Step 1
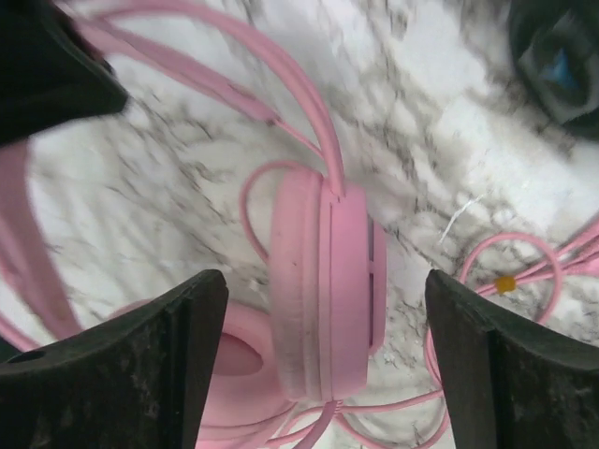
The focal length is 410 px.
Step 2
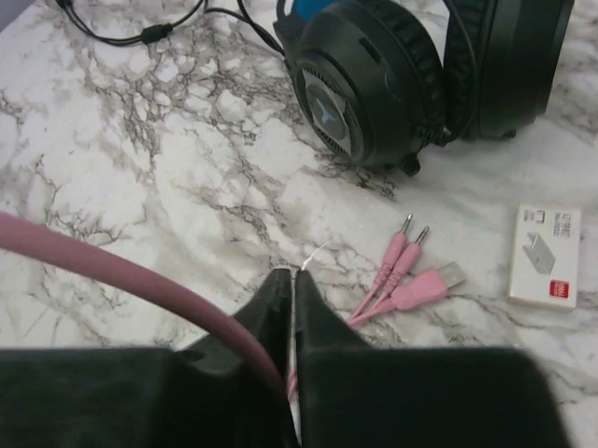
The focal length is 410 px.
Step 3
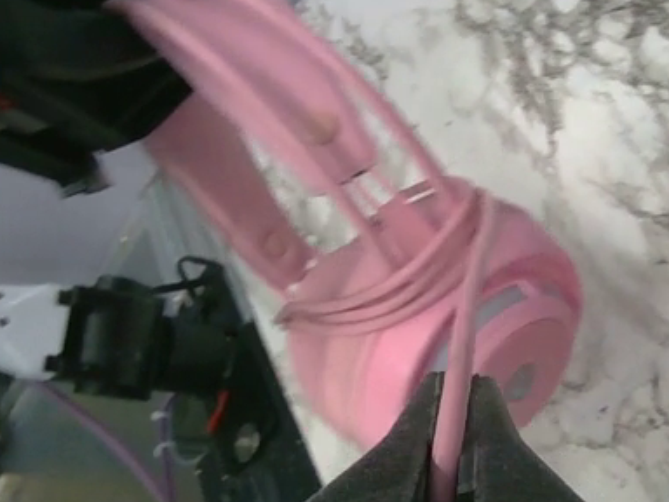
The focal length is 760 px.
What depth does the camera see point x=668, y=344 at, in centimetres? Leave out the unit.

36.3

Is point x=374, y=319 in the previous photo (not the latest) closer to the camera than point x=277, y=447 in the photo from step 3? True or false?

true

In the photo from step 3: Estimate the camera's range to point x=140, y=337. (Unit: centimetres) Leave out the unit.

59.5

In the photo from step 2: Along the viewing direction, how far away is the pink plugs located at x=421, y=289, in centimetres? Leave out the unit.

22.7

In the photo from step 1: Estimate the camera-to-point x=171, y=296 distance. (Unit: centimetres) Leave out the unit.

11.8

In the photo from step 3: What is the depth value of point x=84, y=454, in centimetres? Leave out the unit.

86.4

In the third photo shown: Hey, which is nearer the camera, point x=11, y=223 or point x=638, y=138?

point x=638, y=138

